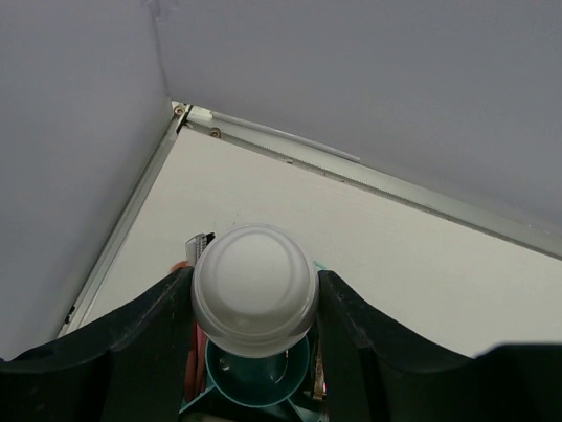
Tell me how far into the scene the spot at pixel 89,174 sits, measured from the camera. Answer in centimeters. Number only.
35.0

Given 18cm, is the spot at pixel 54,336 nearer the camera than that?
Nope

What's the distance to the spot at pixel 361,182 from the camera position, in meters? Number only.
0.442

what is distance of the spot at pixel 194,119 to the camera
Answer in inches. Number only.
17.9

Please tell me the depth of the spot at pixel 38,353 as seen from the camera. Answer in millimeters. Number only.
72

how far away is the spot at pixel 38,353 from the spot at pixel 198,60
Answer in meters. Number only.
0.355

